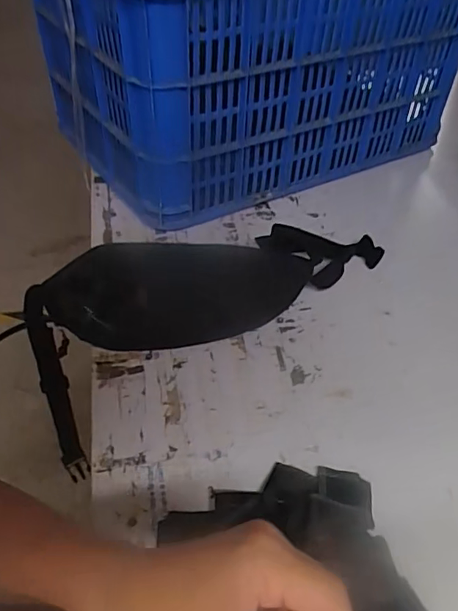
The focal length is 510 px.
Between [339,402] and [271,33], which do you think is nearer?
[339,402]

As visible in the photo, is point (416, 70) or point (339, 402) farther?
point (416, 70)

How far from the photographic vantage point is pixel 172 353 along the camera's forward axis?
56.6 centimetres

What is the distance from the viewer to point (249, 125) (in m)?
0.708

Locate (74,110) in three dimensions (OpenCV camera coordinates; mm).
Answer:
(-248, -310, 859)

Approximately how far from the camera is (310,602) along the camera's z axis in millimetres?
202

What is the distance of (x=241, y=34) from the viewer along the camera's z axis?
0.665 m

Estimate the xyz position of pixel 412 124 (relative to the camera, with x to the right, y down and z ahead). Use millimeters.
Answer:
(314, -306, 891)

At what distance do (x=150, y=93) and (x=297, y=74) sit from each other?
0.206m

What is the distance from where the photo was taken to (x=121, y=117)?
713 mm

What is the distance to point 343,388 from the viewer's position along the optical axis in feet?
1.739

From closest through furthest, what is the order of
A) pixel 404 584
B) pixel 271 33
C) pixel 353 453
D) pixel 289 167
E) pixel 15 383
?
pixel 404 584, pixel 353 453, pixel 271 33, pixel 289 167, pixel 15 383

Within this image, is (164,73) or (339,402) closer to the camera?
(339,402)

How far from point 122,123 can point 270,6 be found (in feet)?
0.775

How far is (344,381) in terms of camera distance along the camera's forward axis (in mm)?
536

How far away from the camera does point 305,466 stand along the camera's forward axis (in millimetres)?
455

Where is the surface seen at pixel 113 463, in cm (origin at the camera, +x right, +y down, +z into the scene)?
(-10.5, 14.5, 45.8)

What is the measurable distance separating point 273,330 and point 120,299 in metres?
0.178

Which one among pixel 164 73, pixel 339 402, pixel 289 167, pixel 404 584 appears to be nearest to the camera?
pixel 404 584

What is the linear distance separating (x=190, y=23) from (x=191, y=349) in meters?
0.346

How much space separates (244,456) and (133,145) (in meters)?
0.460

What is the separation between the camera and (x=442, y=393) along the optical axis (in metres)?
0.519

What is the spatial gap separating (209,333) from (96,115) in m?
0.411
